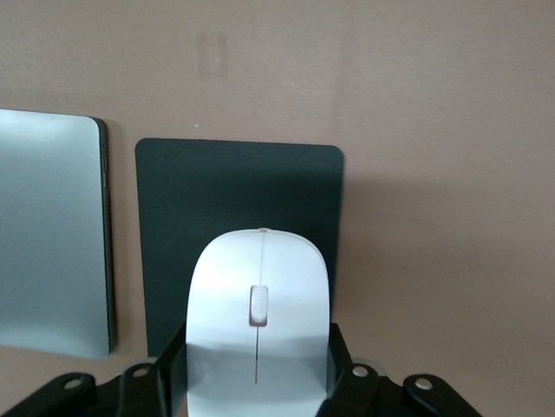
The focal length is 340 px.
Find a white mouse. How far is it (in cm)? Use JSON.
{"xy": [257, 334], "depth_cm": 12.6}
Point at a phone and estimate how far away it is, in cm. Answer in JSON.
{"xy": [56, 286], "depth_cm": 28.5}
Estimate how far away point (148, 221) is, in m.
0.271
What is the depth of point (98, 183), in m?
0.259
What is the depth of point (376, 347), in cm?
27.8
